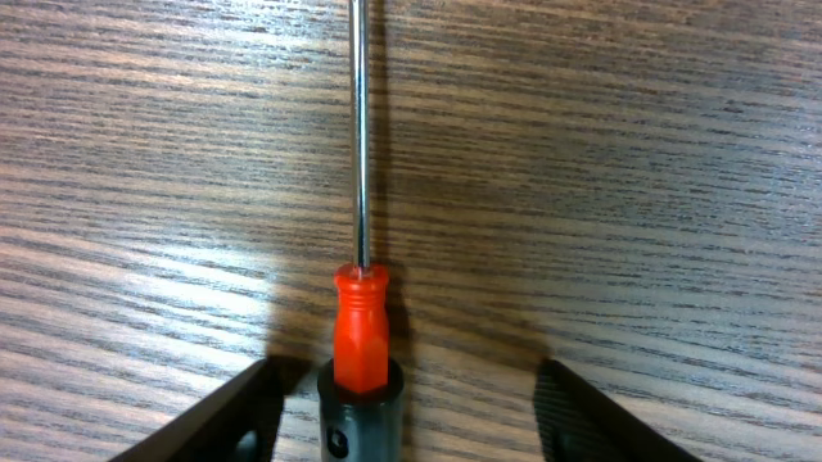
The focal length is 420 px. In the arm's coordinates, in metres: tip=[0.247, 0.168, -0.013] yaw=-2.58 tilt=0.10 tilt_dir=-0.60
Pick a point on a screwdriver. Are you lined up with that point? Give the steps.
Screwdriver: pixel (361, 383)
Going straight down, the gripper lands at: (407, 379)
Offset right in the image ≈ -0.008 m
Offset up in the image ≈ 0.010 m
Image right, in the arm's axes = (cos(yaw), sin(yaw)) = (cos(-2.58), sin(-2.58)) = (-0.846, -0.533)
Image up, in the arm's axes = (-sin(yaw), cos(yaw)) = (0.533, -0.846)
Move = offset right × image right + offset up × image up = -0.008 × (-0.846, -0.533) + 0.010 × (0.533, -0.846) = (0.012, -0.004) m
New position = tip + move = (0.247, 0.168) + (0.012, -0.004) = (0.259, 0.164) m
Distance to move = √(0.012² + (-0.004)²) = 0.013 m
Lined up (within 0.02 m)? 0.013 < 0.02, so yes
